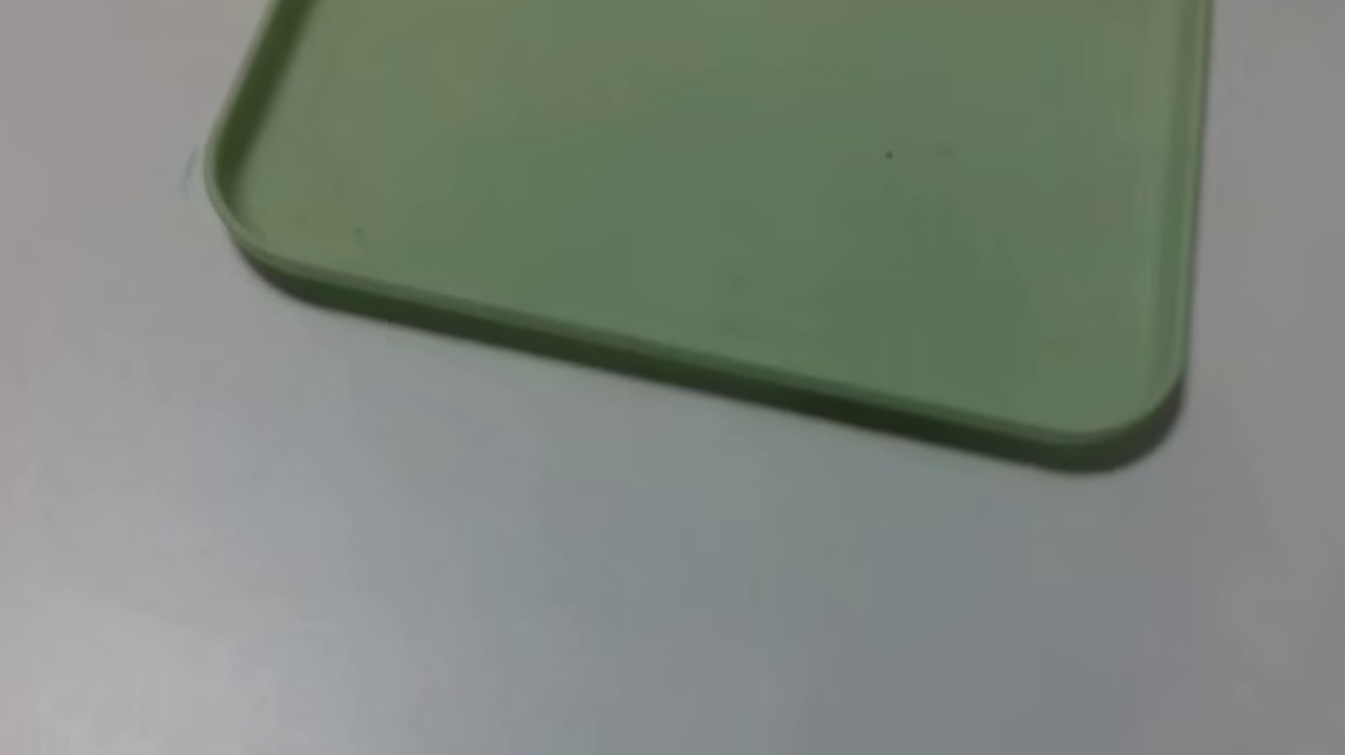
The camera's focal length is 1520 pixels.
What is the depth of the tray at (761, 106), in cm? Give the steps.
True size: about 28.2 cm
Opposite edges: (225, 118), (1200, 177)
Size in pixels = sqrt((1200 - 225)^2 + (177 - 118)^2) = 977 px
Distance = focal length * true size / size in pixels = 1520 * 28.2 / 977 = 43.9 cm
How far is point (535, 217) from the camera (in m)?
0.432
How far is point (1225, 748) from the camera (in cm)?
38.5
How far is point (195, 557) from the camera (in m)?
0.378
